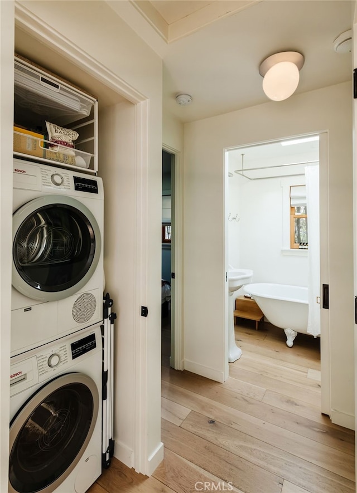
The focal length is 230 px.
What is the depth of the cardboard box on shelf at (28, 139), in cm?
100.2
